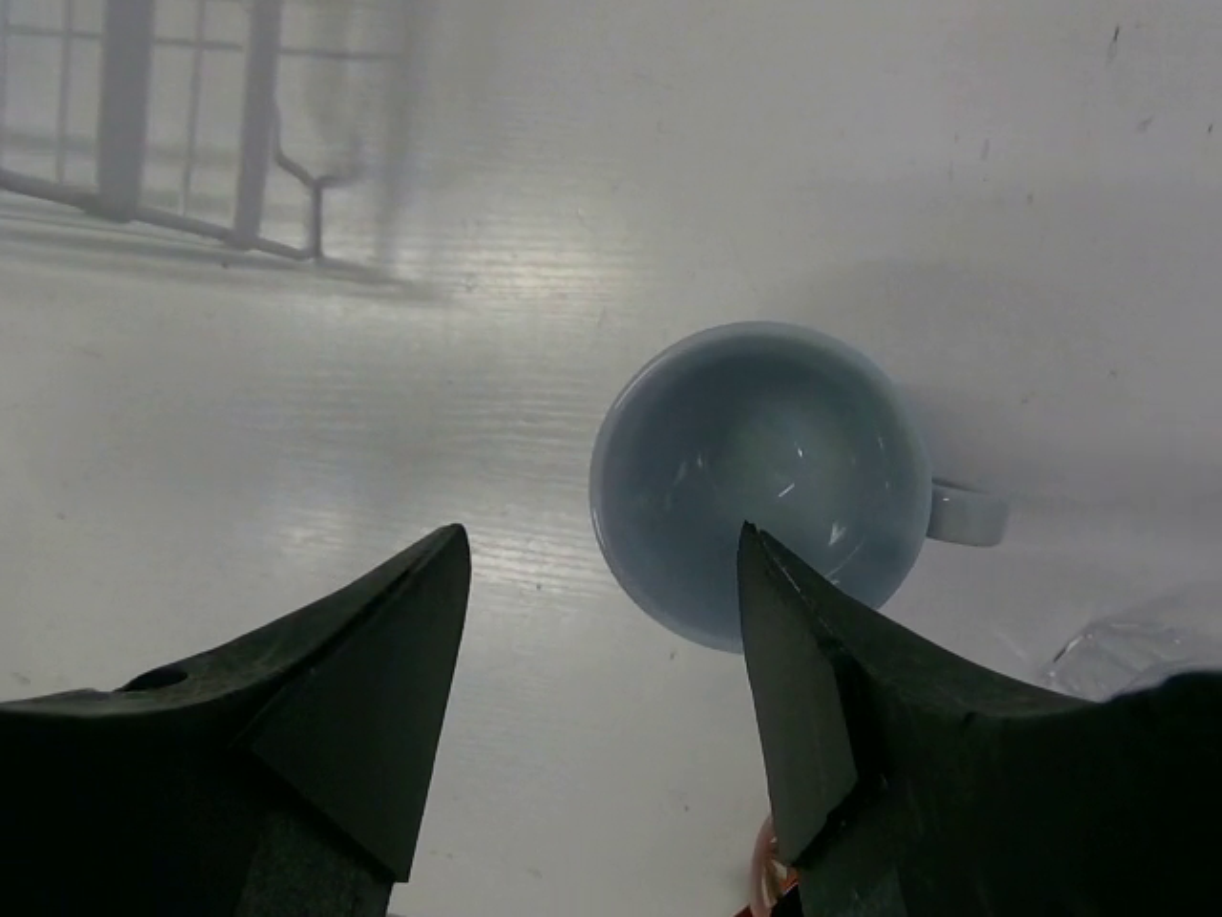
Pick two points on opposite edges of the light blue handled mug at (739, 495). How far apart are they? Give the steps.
Actual span ~ 8.6 cm
Edges: (609, 567), (906, 405)
Span in pixels = sqrt((906 - 609)**2 + (567 - 405)**2) = 338 px
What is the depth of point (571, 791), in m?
0.311
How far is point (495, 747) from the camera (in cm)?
31.4
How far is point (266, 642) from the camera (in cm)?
8.9
